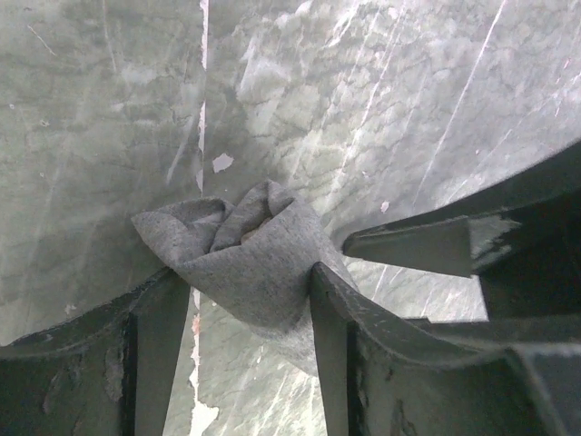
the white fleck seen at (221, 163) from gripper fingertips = 40 mm
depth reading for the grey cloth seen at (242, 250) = 126 mm
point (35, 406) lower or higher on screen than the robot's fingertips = lower
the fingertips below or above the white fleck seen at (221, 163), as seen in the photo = below
